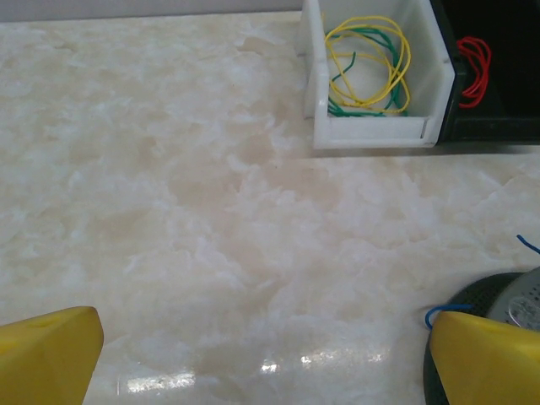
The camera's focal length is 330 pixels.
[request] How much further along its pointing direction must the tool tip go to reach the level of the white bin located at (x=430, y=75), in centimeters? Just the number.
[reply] 26.3
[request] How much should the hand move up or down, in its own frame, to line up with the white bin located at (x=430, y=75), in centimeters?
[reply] 4.6 up
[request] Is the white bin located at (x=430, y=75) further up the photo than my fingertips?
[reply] Yes.
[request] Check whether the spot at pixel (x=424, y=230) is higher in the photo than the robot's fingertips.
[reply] Yes.
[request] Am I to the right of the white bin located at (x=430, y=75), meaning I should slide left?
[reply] No.
